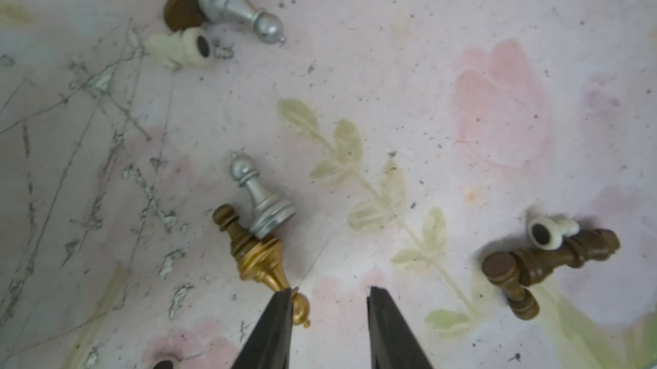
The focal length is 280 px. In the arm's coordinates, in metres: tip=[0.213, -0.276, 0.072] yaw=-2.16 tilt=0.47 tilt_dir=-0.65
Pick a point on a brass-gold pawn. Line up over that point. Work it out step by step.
Brass-gold pawn: at (256, 254)
Where the gripper would land: (328, 246)
Offset right in the picture ~ -0.034 m
Offset up in the picture ~ 0.005 m (measured parallel to the ground, though from here the point appears below the landing spot)
Picture right, in the arm's axes = (cos(yaw), sin(yaw)) = (cos(-2.16), sin(-2.16)) = (-0.556, -0.831)
Picture up, in the arm's axes = (-sin(yaw), cos(yaw)) = (0.831, -0.556)
Move = offset right * picture right + offset up * picture up = -0.034 * (-0.556, -0.831) + 0.005 * (0.831, -0.556) = (0.023, 0.025) m
New position = tip + move = (0.213, -0.276) + (0.023, 0.025) = (0.236, -0.251) m
Distance to move = sqrt(0.023**2 + 0.025**2) = 0.034 m
Lined up before moving (within 0.02 m)? 0.034 >= 0.02, so no
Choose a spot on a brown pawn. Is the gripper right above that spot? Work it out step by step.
Brown pawn: at (183, 15)
Where the gripper would land: (328, 246)
Offset right in the picture ~ -0.069 m
Offset up in the picture ~ 0.110 m
Picture right, in the arm's axes = (cos(yaw), sin(yaw)) = (cos(-2.16), sin(-2.16)) = (-0.556, -0.831)
Picture up, in the arm's axes = (-sin(yaw), cos(yaw)) = (0.831, -0.556)
Move = offset right * picture right + offset up * picture up = -0.069 * (-0.556, -0.831) + 0.110 * (0.831, -0.556) = (0.130, -0.004) m
New position = tip + move = (0.213, -0.276) + (0.130, -0.004) = (0.343, -0.280) m
Distance to move = sqrt(0.130**2 + (-0.004)**2) = 0.130 m
Lined up (within 0.02 m)? 0.130 >= 0.02, so no
